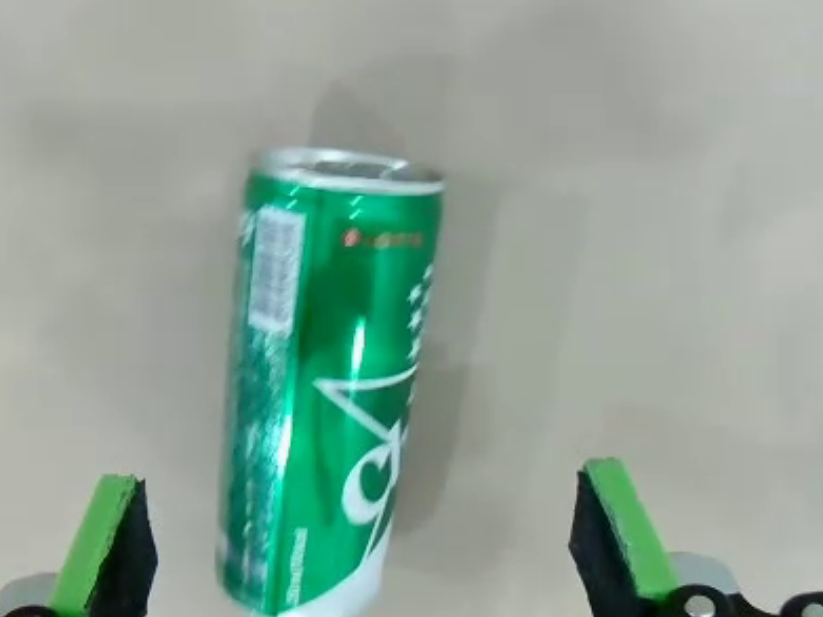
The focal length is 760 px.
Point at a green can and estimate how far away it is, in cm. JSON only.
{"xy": [339, 226], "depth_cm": 17.3}
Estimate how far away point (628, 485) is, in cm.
12.4
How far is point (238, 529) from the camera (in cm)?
20.2
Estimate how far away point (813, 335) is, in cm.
20.8
